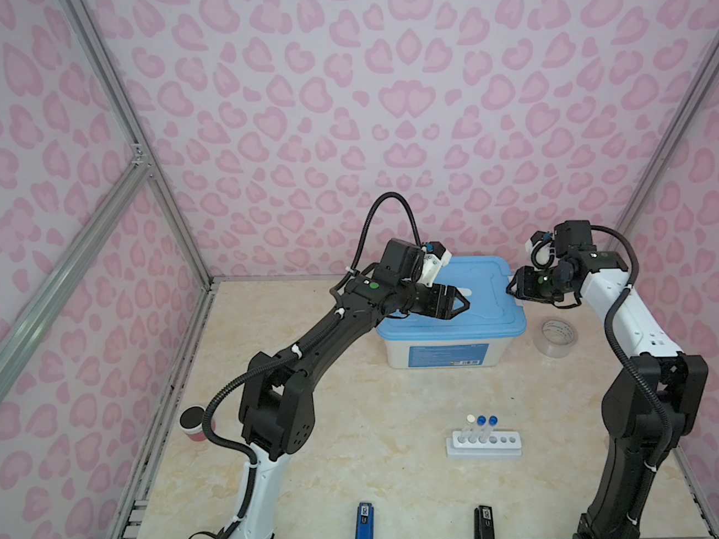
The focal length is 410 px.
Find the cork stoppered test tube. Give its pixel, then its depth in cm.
(470, 419), 76.9 cm
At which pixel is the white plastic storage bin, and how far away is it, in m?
(475, 353), 0.956 m
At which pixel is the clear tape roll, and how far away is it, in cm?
(556, 338), 108.1 cm
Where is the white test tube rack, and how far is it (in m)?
(500, 444), 0.858 m
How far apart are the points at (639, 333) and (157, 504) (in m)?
0.920
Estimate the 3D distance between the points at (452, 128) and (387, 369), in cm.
58.7
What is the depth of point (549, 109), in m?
0.903
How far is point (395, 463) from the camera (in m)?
0.881
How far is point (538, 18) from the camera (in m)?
0.783
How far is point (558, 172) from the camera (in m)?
1.015
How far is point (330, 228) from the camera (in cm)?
113.1
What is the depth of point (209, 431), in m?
0.492
